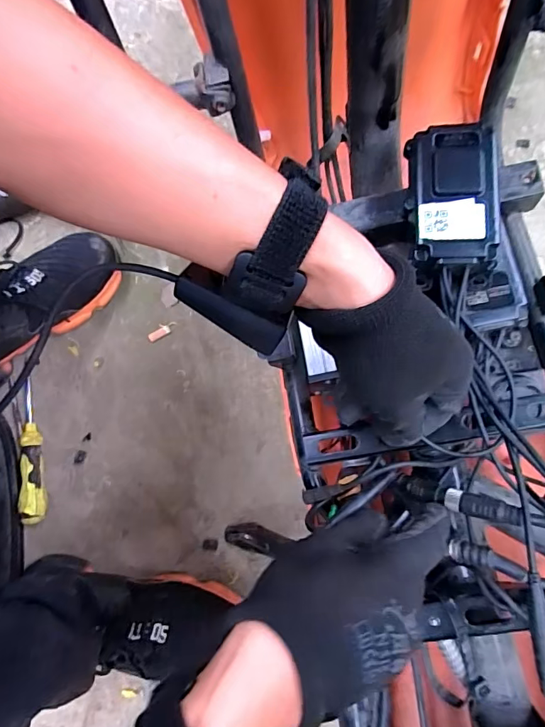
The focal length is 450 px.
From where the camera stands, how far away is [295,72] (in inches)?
17.74

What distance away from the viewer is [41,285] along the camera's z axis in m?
0.543

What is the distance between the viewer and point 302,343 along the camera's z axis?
35.1 centimetres

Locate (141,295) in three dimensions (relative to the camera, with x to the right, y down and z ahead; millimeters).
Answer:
(-179, -92, 613)

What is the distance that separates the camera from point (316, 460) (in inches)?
13.24

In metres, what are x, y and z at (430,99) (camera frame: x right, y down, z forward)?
(0.160, -0.268, 0.458)

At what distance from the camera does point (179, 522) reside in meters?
0.549

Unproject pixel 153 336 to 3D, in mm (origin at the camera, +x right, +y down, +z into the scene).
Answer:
(-159, -37, 601)

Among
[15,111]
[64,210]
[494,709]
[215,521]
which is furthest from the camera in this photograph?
[215,521]

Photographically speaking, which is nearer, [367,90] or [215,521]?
[367,90]

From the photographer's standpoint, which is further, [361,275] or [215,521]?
[215,521]

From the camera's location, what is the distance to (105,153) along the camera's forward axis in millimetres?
176

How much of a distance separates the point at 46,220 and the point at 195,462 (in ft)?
1.324

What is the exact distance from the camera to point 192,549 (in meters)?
0.540

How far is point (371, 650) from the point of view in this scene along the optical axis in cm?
21.6

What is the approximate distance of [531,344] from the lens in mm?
359

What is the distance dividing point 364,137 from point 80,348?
44.1cm

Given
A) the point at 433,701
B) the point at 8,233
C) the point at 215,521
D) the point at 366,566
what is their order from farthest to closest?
the point at 8,233 > the point at 215,521 > the point at 433,701 > the point at 366,566

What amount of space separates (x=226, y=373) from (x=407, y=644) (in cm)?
41.7

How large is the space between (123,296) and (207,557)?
35.6cm

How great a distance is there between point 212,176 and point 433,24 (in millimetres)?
347

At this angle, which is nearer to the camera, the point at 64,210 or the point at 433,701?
the point at 64,210

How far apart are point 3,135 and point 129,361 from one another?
0.446 metres
